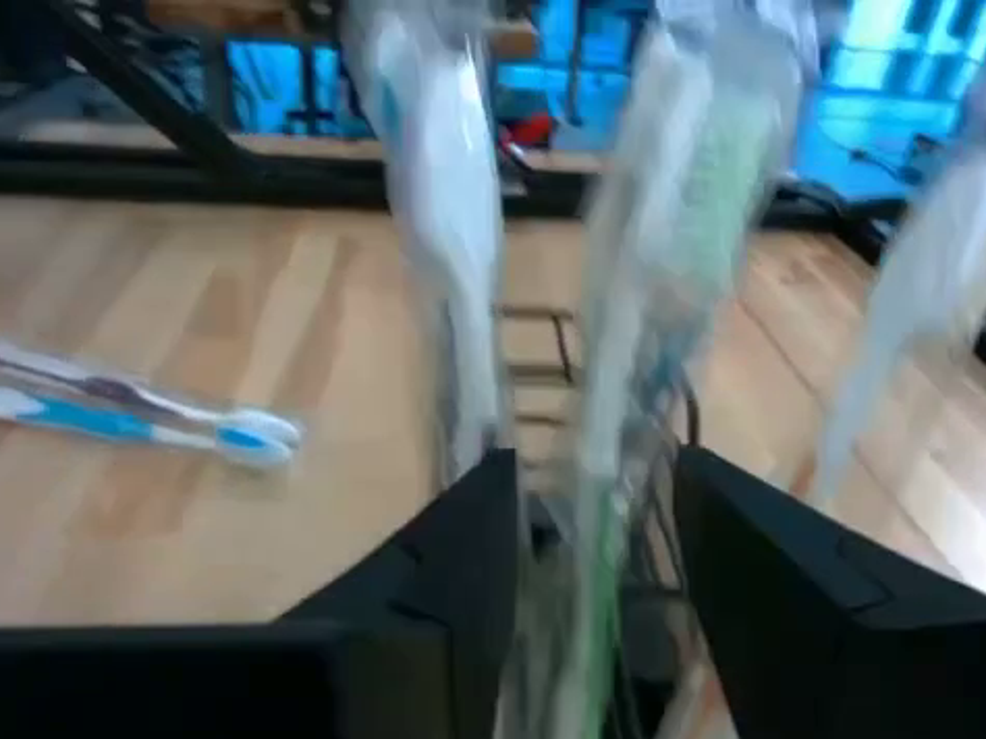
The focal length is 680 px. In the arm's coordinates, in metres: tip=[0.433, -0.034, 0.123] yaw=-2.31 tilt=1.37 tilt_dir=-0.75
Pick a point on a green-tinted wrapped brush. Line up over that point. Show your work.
Green-tinted wrapped brush: pixel (642, 312)
Spot straight below the gripper: (609, 484)
Error right in the picture ≈ 0.004 m
Error up in the picture ≈ 0.015 m
Picture right, in the arm's axes = (cos(yaw), sin(yaw)) = (cos(-2.31), sin(-2.31)) = (-0.674, -0.739)
Picture up, in the arm's axes = (-sin(yaw), cos(yaw)) = (0.739, -0.674)
Move = error right · picture right + error up · picture up = 0.004 · (-0.674, -0.739) + 0.015 · (0.739, -0.674) = (0.008, -0.013) m
Target = tip + move = (0.433, -0.034) + (0.008, -0.013) = (0.441, -0.047) m
Distance to move = √(0.008² + (-0.013)²) = 0.015 m
Lined up before the move (within 0.02 m)? 0.015 < 0.02, so yes
